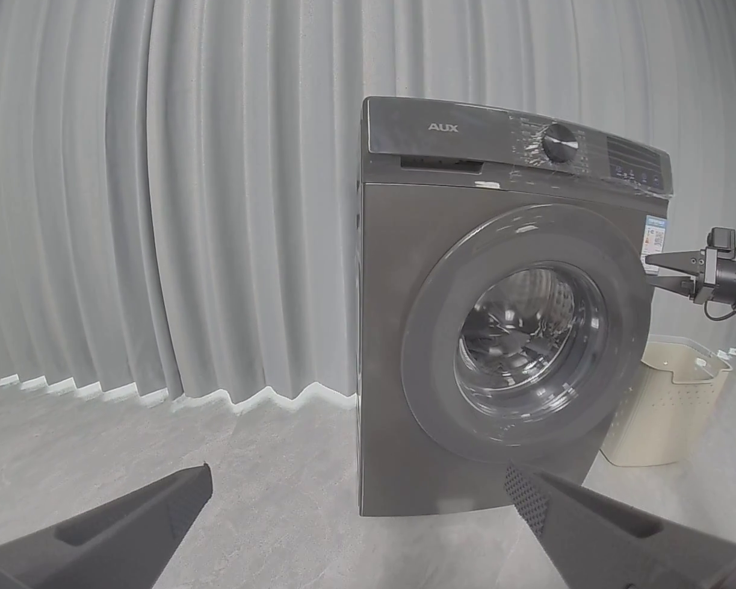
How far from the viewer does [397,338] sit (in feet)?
1.628

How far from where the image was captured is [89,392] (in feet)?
3.264

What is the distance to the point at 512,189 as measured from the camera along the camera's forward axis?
17.13 inches

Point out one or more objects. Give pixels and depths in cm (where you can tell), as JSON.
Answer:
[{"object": "basket", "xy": [665, 403]}, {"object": "machine", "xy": [450, 333], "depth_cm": 49.6}]

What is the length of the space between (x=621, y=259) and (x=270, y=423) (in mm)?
1053

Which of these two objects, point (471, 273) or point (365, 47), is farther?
point (365, 47)

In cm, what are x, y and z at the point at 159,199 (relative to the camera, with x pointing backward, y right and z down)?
(-82.8, -63.6, -30.0)

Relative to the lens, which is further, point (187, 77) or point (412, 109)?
point (187, 77)

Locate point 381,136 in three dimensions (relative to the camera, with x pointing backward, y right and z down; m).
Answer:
(-0.401, 0.019, -0.215)

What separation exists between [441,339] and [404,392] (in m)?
0.119

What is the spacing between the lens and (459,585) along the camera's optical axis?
469 mm

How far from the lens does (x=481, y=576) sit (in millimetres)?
484

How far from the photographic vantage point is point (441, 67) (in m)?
0.854

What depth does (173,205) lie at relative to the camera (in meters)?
0.866

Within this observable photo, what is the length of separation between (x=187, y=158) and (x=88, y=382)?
1.023 metres

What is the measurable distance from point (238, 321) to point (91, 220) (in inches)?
25.44

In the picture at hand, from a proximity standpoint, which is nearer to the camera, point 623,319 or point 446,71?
point 623,319

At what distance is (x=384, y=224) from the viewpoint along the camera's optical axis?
0.446 m
